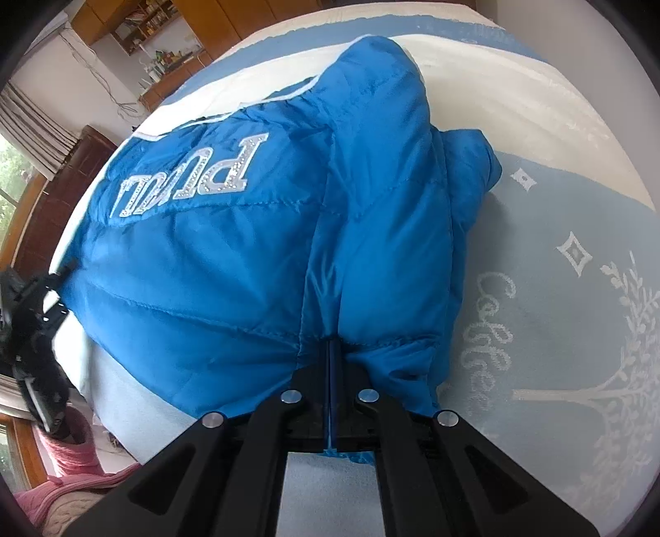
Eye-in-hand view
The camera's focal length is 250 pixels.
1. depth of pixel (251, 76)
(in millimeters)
338
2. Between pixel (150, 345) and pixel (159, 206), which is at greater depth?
pixel (159, 206)
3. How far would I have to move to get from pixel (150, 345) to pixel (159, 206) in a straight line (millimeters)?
100
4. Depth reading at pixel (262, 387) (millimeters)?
106
